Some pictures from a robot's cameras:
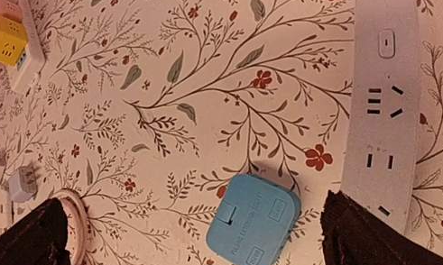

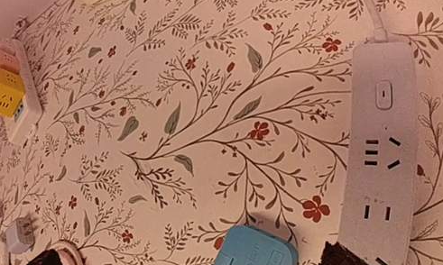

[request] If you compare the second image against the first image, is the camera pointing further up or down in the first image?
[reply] Down.
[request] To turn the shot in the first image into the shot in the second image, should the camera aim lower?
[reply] No.
